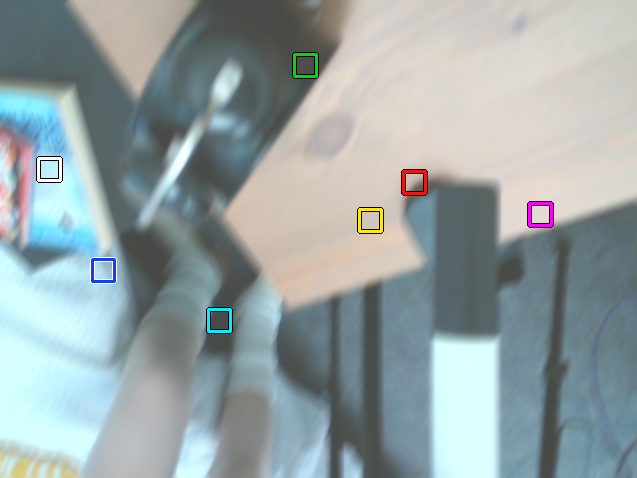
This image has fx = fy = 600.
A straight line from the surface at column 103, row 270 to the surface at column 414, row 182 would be 86.3 cm long.
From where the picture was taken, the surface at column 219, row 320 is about 166.8 cm away.
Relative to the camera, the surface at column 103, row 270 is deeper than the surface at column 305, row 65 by 85.0 cm.
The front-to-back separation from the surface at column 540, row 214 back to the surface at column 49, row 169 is 41.4 cm.
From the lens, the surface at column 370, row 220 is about 40.4 cm away.
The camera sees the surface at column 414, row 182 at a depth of 37.9 cm.
